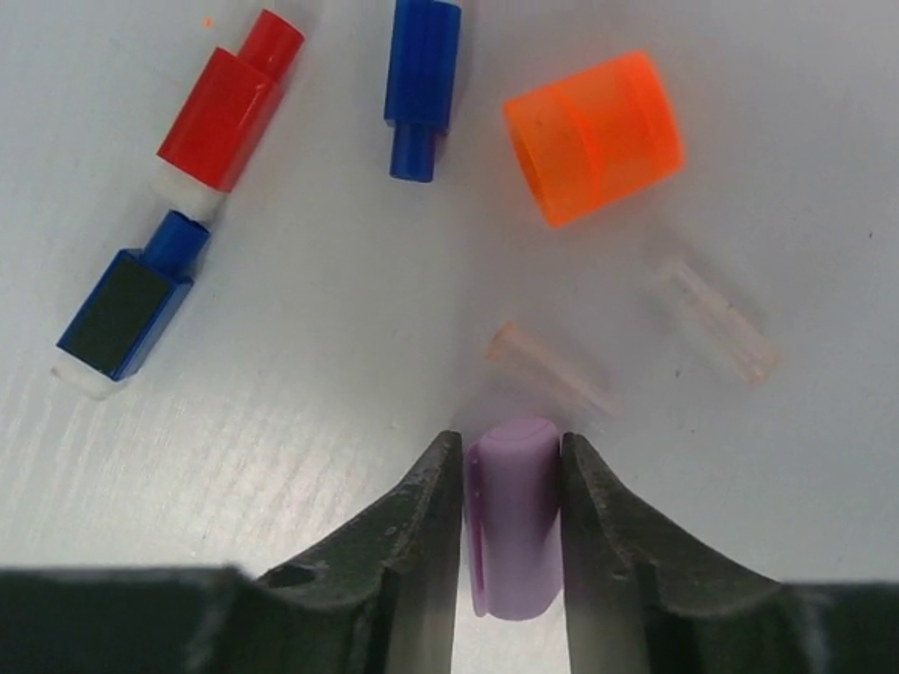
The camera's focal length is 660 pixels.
required jaw opening for the orange cap at x=592, y=126: 32 millimeters
the lilac cap at x=511, y=495 to the blue cap at x=430, y=60 dist: 87 millimeters
